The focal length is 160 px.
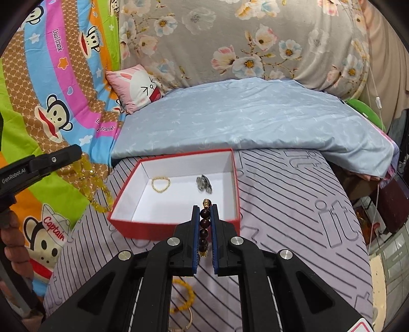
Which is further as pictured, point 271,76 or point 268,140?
point 271,76

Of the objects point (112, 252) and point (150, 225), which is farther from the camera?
point (112, 252)

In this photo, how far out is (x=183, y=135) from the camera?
19.71 inches

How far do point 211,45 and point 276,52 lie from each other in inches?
17.42

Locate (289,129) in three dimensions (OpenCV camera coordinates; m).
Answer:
(0.261, -0.131, 0.433)

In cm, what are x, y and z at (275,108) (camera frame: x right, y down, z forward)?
(28.9, -26.4, 57.6)

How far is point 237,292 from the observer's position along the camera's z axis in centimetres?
17.6

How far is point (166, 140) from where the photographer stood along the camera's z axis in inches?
19.27

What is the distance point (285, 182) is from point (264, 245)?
15.5 centimetres

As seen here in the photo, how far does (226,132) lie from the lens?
46.0 centimetres

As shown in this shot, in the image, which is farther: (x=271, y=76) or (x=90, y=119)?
(x=271, y=76)

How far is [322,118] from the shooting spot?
47.9 centimetres

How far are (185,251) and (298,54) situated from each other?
1243 mm

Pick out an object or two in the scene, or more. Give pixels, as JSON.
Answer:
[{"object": "thin gold bracelet", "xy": [160, 184]}, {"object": "dark brown bead bracelet", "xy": [205, 225]}]

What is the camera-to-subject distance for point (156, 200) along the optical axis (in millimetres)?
345

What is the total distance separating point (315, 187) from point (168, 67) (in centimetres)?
116.2

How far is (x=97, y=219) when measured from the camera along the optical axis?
317mm

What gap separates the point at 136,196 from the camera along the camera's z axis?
1.124 ft
